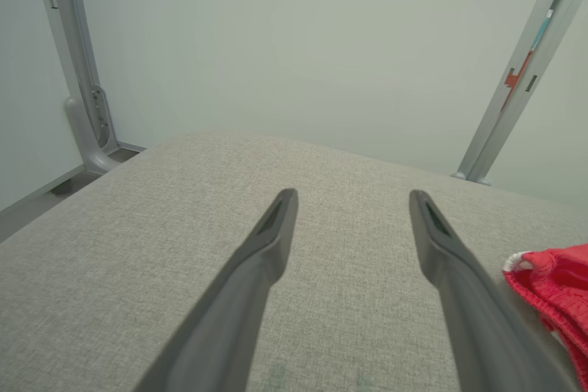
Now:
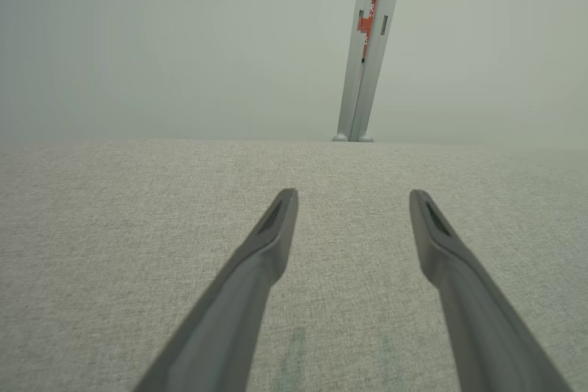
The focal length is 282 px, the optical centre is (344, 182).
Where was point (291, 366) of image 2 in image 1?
hidden
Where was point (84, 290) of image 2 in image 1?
[324, 246]
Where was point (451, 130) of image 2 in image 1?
[578, 193]
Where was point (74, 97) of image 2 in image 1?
[261, 100]
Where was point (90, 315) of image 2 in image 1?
[331, 263]
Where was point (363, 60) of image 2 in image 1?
[502, 109]
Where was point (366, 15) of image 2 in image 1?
[516, 73]
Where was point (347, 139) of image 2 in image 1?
[464, 178]
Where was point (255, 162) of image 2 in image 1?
[416, 185]
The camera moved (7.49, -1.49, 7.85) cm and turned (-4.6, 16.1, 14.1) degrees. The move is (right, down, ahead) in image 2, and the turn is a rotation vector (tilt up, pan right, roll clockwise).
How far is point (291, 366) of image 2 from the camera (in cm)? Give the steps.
Match in image 1: hidden, so can't triangulate
Depth by eye ≈ 13.7 cm
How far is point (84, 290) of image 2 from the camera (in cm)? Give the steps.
Match in image 1: (324, 246)
Lens distortion: too large to triangulate
Depth by eye ≈ 15.0 cm
